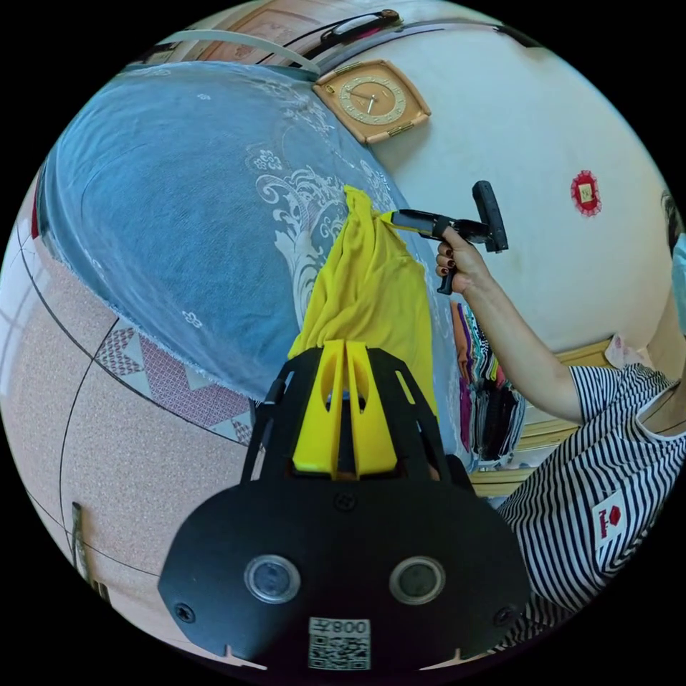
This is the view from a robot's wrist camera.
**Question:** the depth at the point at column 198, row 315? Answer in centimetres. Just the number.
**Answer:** 23.3

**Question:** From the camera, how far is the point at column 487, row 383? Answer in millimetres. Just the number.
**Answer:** 1766

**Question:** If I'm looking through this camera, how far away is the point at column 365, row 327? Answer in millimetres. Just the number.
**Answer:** 349

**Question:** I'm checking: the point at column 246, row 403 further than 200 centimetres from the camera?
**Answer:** No.

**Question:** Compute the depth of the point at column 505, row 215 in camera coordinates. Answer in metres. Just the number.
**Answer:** 1.109

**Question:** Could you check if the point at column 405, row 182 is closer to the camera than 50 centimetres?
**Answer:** No.

